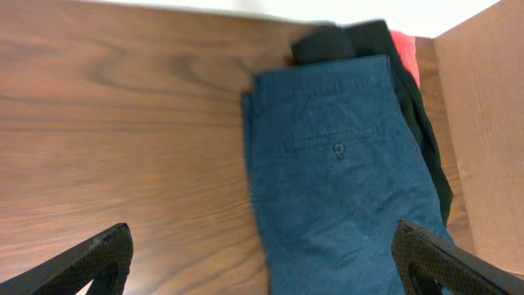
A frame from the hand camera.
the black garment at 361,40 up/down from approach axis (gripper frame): 2.0 inches up
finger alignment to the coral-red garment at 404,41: 8.9 inches to the right; 1.9 inches up
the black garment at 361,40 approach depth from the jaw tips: 13.2 inches
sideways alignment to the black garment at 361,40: 5.6 inches to the right
